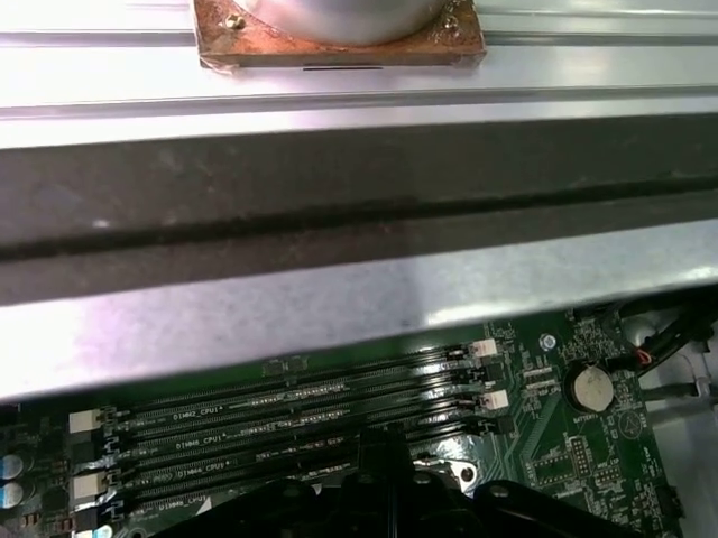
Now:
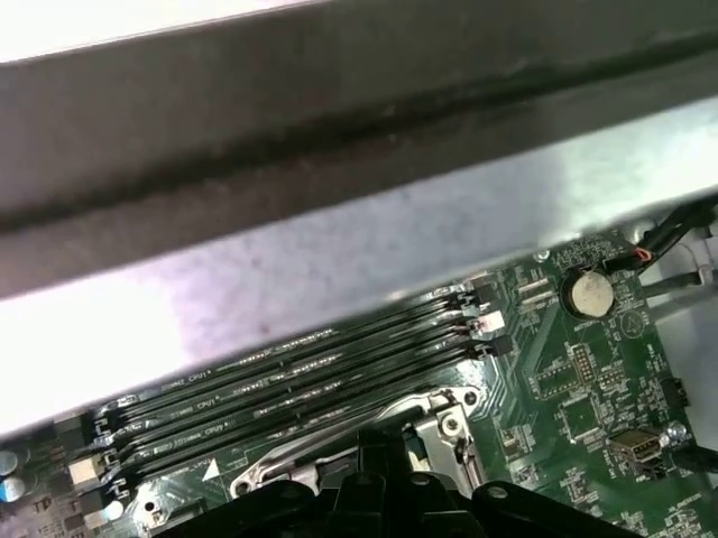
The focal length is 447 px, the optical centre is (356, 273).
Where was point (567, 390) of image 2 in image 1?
[562, 481]
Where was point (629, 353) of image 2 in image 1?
[626, 453]
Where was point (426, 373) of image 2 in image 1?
[428, 442]
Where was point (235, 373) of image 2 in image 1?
[245, 413]
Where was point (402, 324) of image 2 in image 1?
[410, 390]
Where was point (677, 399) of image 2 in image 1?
[671, 508]
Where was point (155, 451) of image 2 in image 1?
[154, 479]
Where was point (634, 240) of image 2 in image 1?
[636, 343]
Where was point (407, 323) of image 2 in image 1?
[416, 390]
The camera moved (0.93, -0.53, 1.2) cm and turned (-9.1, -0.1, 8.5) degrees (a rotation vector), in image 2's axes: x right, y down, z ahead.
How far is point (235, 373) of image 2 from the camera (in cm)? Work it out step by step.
Same point in image 1: (245, 413)
Lens distortion: small
Without the rotation = (245, 413) rotated by (9.1, 0.1, -8.5) degrees = (266, 352)
Shift in x = 266 - 235 = 31 px
Pixels from centre = 266 - 356 = -90 px
Depth = (focal length · move right - pixels from centre · move ahead) / shift = (447 · 0.93 - (-90) · 1.2) / 31 = (415.71 - (-108)) / 31 = 523.71 / 31 = 16.9 cm
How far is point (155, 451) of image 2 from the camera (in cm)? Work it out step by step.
Same point in image 1: (154, 479)
Lens distortion: small
Without the rotation = (154, 479) rotated by (9.1, 0.1, -8.5) degrees = (193, 423)
Shift in x = 193 - 155 = 38 px
Pixels from centre = 193 - 356 = -163 px
Depth = (focal length · move right - pixels from centre · move ahead) / shift = (447 · 0.93 - (-163) · 1.2) / 38 = (415.71 - (-195.6)) / 38 = 611.31 / 38 = 16.1 cm
